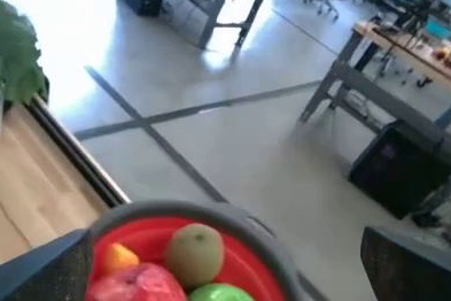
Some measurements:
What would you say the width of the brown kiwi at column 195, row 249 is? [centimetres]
4.9 centimetres, roughly.
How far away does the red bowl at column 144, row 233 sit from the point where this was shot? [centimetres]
That's 34.1 centimetres.
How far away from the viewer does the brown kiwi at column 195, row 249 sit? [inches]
Estimated at 12.1 inches.
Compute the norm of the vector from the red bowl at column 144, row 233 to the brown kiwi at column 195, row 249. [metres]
approx 0.058 metres
